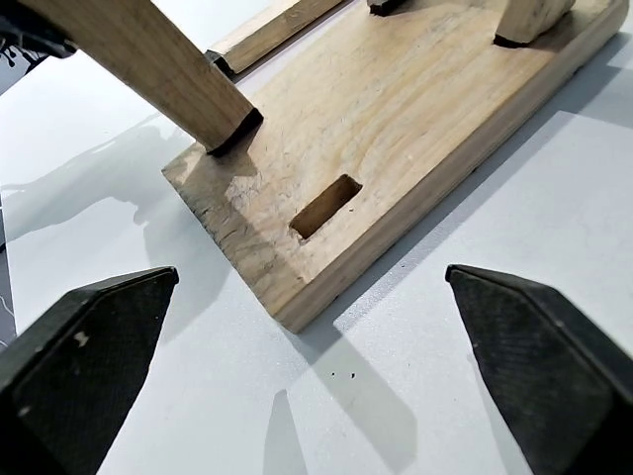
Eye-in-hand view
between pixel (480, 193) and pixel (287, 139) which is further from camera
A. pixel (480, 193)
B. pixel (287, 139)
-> B
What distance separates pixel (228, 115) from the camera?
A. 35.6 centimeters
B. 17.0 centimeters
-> B
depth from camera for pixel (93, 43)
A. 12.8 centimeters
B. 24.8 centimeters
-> A
